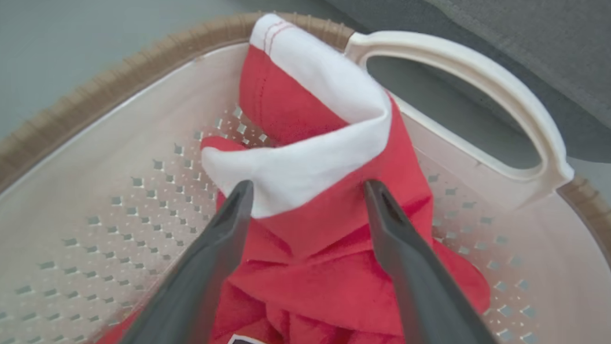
1. What's the depth of the white cuff at 307,161 in this frame?
(A) 0.063 meters
(B) 0.108 meters
(B) 0.108 meters
2. Estimate the camera's range to the point at 276,61.
(A) 0.247 meters
(B) 0.125 meters
(B) 0.125 meters
3. Distance from the point at 489,247 to the point at 267,335?
(A) 0.474 meters
(B) 0.871 meters
(C) 0.258 meters
(D) 0.140 meters
(D) 0.140 meters
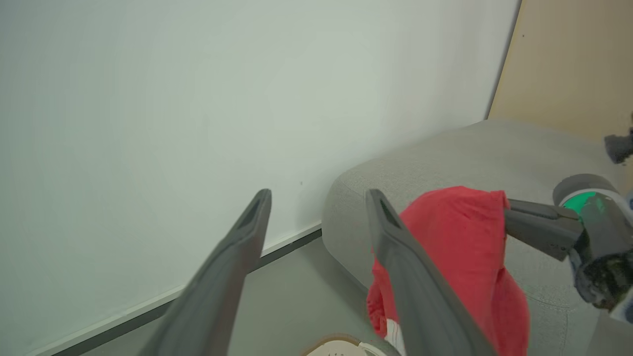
4. What's the depth of the point at 412,121 in this frame?
(A) 0.962 meters
(B) 0.436 meters
(C) 0.647 meters
(A) 0.962 meters
5. Estimate the camera's range to the seat at 445,157.
(A) 1.606 meters
(B) 2.464 meters
(C) 1.047 meters
(D) 0.683 meters
(D) 0.683 meters
6. Distance from the seat at 445,157 to the point at 152,22?
(A) 1.283 meters
(B) 0.743 meters
(B) 0.743 meters
